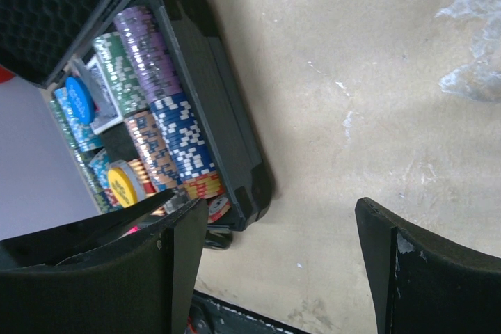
<question>How far from the tips of my gripper is the yellow BIG BLIND button?</question>
<answer>24.4 centimetres.</answer>
